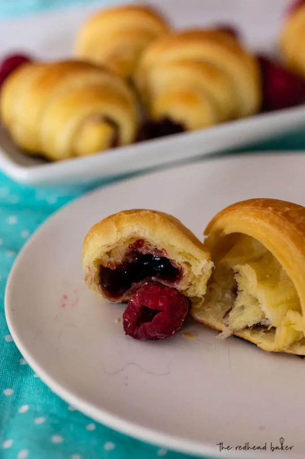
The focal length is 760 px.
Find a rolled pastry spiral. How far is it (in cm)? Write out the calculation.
Pixel: (199, 79)
Edge pixels: (135, 73), (259, 83)
Apparent span = √((259 - 135)² + (83 - 73)²) = 124 px
True span ≈ 5.9 cm
Distance from the camera = focal length · true span / apparent span = 760 · 5.9 / 124 = 36.2 cm
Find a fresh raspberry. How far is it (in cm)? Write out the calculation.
Pixel: (155, 312)
Edge pixels: (123, 326), (186, 298)
Apparent span = √((186 - 123)² + (326 - 298)²) = 69 px
True span ≈ 2.2 cm
Distance from the camera = focal length · true span / apparent span = 760 · 2.2 / 69 = 24.2 cm
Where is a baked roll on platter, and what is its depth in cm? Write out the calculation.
Pixel: (120, 36)
Edge pixels: (76, 55), (164, 18)
Apparent span = √((164 - 76)² + (55 - 18)²) = 95 px
True span ≈ 5.3 cm
Distance from the camera = focal length · true span / apparent span = 760 · 5.3 / 95 = 42.4 cm
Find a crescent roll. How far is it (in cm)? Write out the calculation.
Pixel: (143, 256)
Edge pixels: (83, 252), (210, 261)
Apparent span = √((210 - 83)² + (261 - 252)²) = 127 px
True span ≈ 4.1 cm
Distance from the camera = focal length · true span / apparent span = 760 · 4.1 / 127 = 24.5 cm
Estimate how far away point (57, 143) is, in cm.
33.7
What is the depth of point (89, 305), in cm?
25.4
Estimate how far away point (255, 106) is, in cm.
36.9
